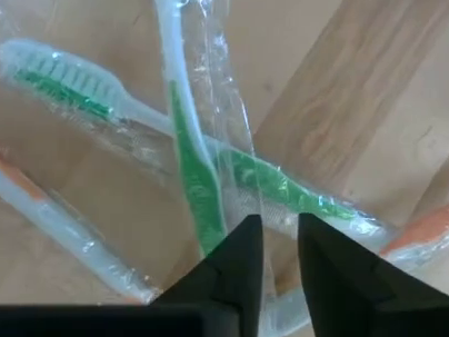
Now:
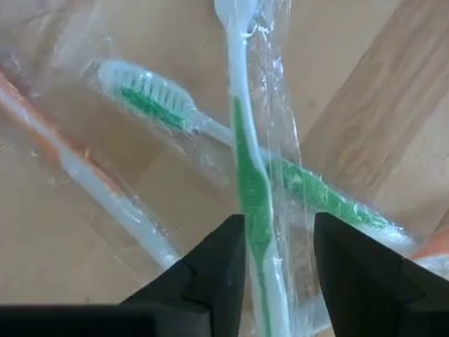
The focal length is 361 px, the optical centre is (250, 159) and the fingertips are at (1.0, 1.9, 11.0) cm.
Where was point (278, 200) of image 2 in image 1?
[230, 195]
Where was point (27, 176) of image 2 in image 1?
out of view
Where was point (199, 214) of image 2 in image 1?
[140, 216]
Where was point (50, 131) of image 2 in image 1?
out of view
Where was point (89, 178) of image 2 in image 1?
[1, 182]
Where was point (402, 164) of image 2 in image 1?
[372, 148]
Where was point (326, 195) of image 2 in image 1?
[286, 187]
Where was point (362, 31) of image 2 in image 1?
[320, 2]
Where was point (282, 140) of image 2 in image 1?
[231, 128]
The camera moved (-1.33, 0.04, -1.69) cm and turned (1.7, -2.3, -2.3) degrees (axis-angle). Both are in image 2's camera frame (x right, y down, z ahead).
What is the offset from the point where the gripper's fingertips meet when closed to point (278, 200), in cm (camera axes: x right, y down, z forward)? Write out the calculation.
Match in image 1: (230, 195)
Lens distortion: small
Corrected for the turn = (230, 195) rotated by (-1.7, 2.3, 2.3) degrees = (243, 205)
Disparity in x = 243 − 278 = -35 px
Pixels from centre = 243 − 250 = -7 px
Depth = (focal length × move right − pixels from centre × move ahead) ÷ disparity = (361 × (-1.33) − (-7) × (-1.69)) ÷ (-35) = (-480.13 − 11.83) ÷ (-35) = -491.96 ÷ (-35) = 14.1 cm
Right of the camera = (x − centre x) × depth ÷ focal length = (278 − 250) × 14.1 ÷ 361 = 1.1 cm
Down from the camera = (y − centre y) × depth ÷ focal length = (200 − 159) × 14.1 ÷ 361 = 1.6 cm
Offset = (right, down, depth) − fingertips = (1.1, 1.6, 14.1) − (1.0, 1.9, 11.0) = (0.1, -0.3, 3.1) cm
Between the fingers? no
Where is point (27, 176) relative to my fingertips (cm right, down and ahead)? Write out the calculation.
Match in image 1: out of view, so can't triangulate
Depth ≈ 11.6 cm
Right of the camera = (x − centre x) × depth ÷ focal length = (27 − 250) × 11.6 ÷ 361 = -7.2 cm
Down from the camera = (y − centre y) × depth ÷ focal length = (176 − 159) × 11.6 ÷ 361 = 0.5 cm
Offset = (right, down, depth) − fingertips = (-7.2, 0.5, 11.6) − (1.0, 1.9, 11.0) = (-8.2, -1.4, 0.6) cm
Between the fingers? no
